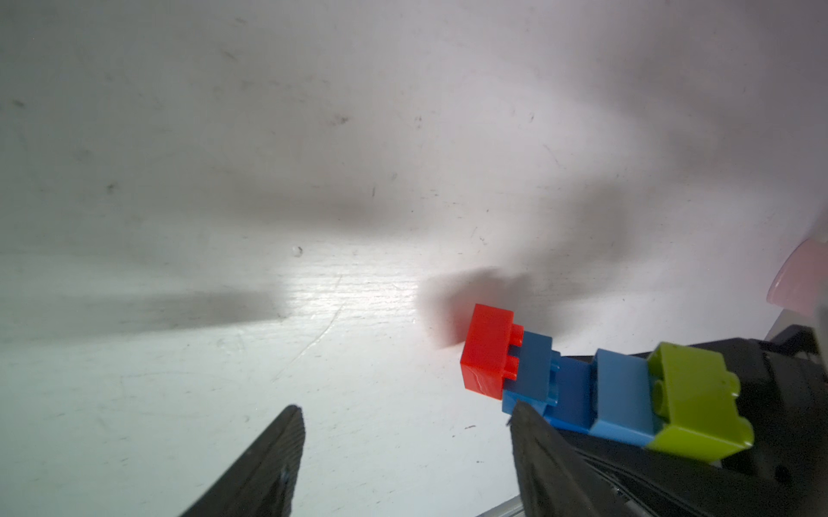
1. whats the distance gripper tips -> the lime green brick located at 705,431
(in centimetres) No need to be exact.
11 centimetres
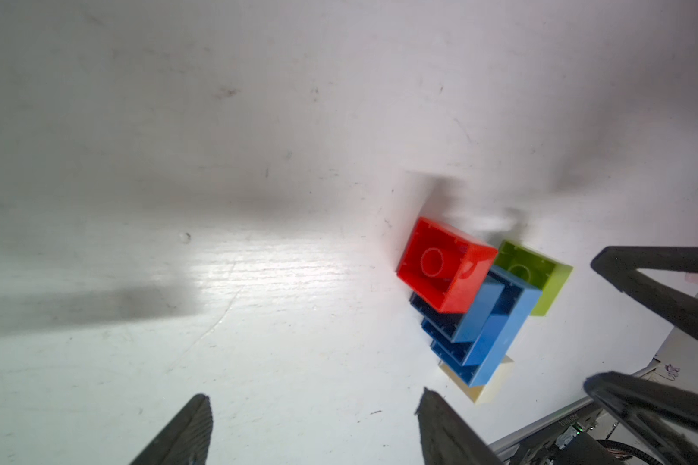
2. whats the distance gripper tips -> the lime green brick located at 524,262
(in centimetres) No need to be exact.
15 centimetres
